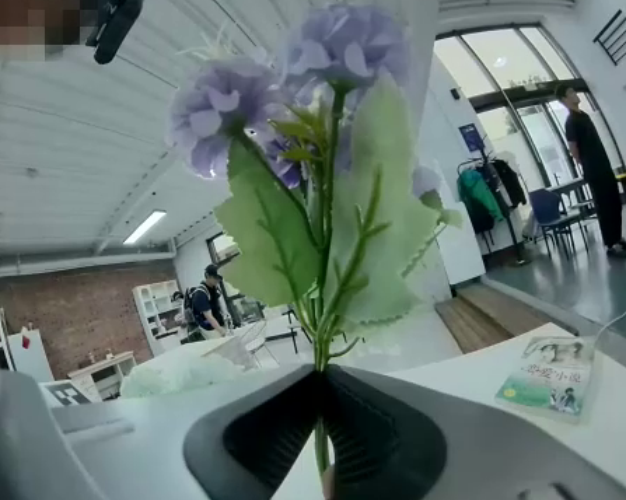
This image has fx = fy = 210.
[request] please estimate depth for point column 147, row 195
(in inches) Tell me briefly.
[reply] From where the picture was taken, point column 147, row 195 is about 100.9 inches away.
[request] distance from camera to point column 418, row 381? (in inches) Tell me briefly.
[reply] The depth of point column 418, row 381 is 16.1 inches.
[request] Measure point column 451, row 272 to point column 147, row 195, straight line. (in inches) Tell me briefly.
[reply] Point column 451, row 272 and point column 147, row 195 are 169.6 inches apart.
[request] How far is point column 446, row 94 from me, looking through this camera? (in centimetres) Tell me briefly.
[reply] The distance from the camera to point column 446, row 94 is 275.3 centimetres.
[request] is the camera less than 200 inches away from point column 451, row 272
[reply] Yes.
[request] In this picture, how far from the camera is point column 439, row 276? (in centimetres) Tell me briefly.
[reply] The estimated depth of point column 439, row 276 from the camera is 255.6 centimetres.
